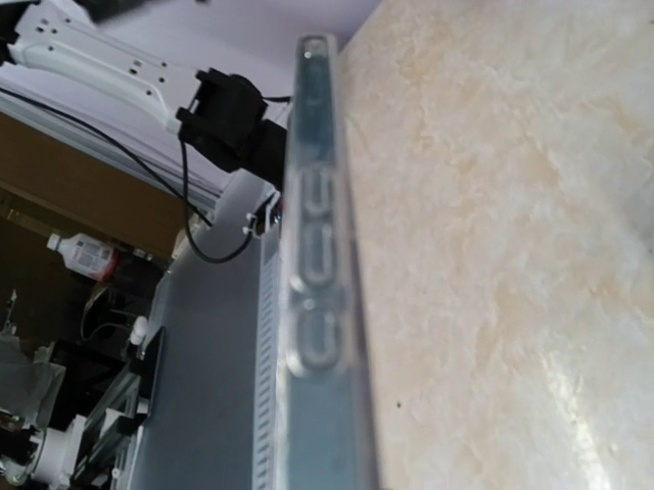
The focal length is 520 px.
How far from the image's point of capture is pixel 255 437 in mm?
424

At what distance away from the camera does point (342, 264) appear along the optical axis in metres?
0.067

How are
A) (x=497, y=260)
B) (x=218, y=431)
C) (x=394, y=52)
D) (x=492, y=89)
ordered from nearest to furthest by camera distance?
(x=497, y=260)
(x=492, y=89)
(x=218, y=431)
(x=394, y=52)

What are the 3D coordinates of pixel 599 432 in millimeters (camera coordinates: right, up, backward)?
(114, -77, -192)

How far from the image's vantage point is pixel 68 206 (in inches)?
62.14

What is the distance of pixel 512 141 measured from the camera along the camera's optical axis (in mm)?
315

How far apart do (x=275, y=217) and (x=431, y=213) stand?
0.905 feet

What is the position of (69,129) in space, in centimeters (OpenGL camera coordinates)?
(-39.6, 18.3, -76.2)

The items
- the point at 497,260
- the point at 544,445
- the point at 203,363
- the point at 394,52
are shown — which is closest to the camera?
the point at 544,445

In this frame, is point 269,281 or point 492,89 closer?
point 492,89

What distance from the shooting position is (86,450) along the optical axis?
0.890 m

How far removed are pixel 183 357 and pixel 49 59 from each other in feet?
1.332

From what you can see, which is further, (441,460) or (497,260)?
(497,260)

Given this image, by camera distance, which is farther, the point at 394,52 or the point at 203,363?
the point at 203,363

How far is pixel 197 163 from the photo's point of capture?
84.3cm

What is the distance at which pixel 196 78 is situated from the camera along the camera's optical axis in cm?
50.2

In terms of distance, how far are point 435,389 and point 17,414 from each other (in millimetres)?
2764

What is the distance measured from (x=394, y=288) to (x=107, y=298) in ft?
10.280

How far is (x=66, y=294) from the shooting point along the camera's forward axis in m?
4.821

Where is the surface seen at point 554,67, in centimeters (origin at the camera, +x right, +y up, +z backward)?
(14.9, 11.4, -30.8)

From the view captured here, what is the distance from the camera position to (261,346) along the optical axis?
486 mm

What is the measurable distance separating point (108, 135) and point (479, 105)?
61.9 centimetres

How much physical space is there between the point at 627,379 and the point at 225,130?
16.62 inches
